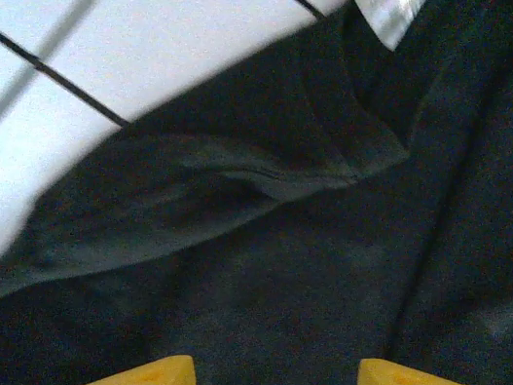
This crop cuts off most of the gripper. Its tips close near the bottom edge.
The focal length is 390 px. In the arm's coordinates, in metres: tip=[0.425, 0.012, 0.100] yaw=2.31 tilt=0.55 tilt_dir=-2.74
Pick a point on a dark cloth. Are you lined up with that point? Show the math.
Dark cloth: pixel (347, 200)
Where the gripper would land: (240, 322)
Gap right in the image ≈ 0.049 m
Gap up in the image ≈ 0.055 m
Image right, in the arm's axes = (cos(yaw), sin(yaw)) = (cos(2.31), sin(2.31)) = (-0.674, 0.739)
Image up, in the arm's axes = (-sin(yaw), cos(yaw)) = (-0.739, -0.674)
Move = gap right * image right + gap up * image up = 0.049 * (-0.674, 0.739) + 0.055 * (-0.739, -0.674) = (-0.074, -0.001) m
New position = tip + move = (0.425, 0.012) + (-0.074, -0.001) = (0.351, 0.011) m
Distance to move = sqrt((-0.074)^2 + (-0.001)^2) = 0.074 m
Lined up (within 0.02 m)? 0.074 >= 0.02, so no
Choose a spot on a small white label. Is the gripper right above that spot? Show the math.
Small white label: pixel (390, 19)
Where the gripper would land: (240, 322)
Gap right in the image ≈ 0.075 m
Gap up in the image ≈ 0.148 m
Image right, in the arm's axes = (cos(yaw), sin(yaw)) = (cos(2.31), sin(2.31)) = (-0.674, 0.739)
Image up, in the arm's axes = (-sin(yaw), cos(yaw)) = (-0.739, -0.674)
Move = gap right * image right + gap up * image up = 0.075 * (-0.674, 0.739) + 0.148 * (-0.739, -0.674) = (-0.160, -0.044) m
New position = tip + move = (0.425, 0.012) + (-0.160, -0.044) = (0.265, -0.032) m
Distance to move = sqrt((-0.160)^2 + (-0.044)^2) = 0.166 m
Lined up (within 0.02 m)? 0.166 >= 0.02, so no
